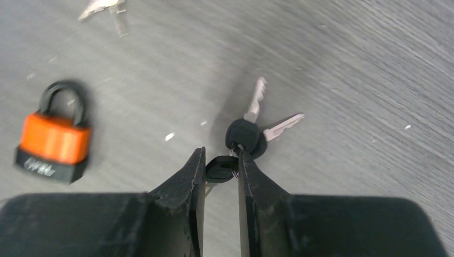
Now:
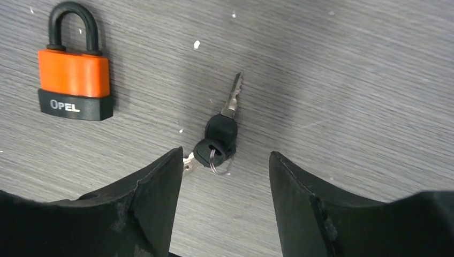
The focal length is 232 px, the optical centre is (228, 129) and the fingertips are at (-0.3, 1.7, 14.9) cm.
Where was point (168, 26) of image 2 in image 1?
[149, 117]
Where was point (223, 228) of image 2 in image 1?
out of view
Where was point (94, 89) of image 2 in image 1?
[71, 154]
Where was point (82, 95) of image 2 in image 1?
[58, 158]
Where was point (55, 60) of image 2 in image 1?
[41, 127]
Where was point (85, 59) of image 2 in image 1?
[69, 132]
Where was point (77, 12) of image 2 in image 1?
[71, 92]
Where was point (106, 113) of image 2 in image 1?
[77, 176]
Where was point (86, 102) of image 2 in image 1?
[61, 166]
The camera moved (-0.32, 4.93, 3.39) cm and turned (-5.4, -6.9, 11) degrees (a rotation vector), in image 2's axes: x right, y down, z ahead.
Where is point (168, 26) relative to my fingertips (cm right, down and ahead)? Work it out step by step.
In image 1: (149, 117)
Lens distortion: small
With the camera's turn undone = (149, 117) rotated by (5.4, 6.9, -11) degrees = (176, 108)
Parallax in y = 108 - 26 = 82 px
Pixels from centre = 108 - 129 = -21 px
Depth = (focal length * move down - pixels from centre * move ahead) / parallax = (232 * 4.93 - (-21) * 3.39) / 82 = (1143.76 - (-71.19)) / 82 = 1214.95 / 82 = 14.8 cm
Right of the camera = (x - centre x) * depth / focal length = (168 - 228) * 14.8 / 232 = -3.8 cm
Down from the camera = (y - centre y) * depth / focal length = (26 - 129) * 14.8 / 232 = -6.6 cm
Offset = (right, down, depth) - fingertips = (-3.8, -6.6, 14.8) - (-0.3, 1.7, 14.9) = (-3.5, -8.3, -0.1) cm
Between the fingers? no
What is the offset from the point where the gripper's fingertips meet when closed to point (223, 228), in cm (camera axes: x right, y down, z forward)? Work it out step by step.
In image 1: out of view, so can't triangulate
Depth by eye ~ 20.2 cm
Right of the camera = (x - centre x) * depth / focal length = (223 - 228) * 20.2 / 232 = -0.4 cm
Down from the camera = (y - centre y) * depth / focal length = (228 - 129) * 20.2 / 232 = 8.6 cm
Offset = (right, down, depth) - fingertips = (-0.4, 8.6, 20.2) - (-0.3, 1.7, 14.9) = (-0.1, 6.9, 5.3) cm
Between the fingers? no
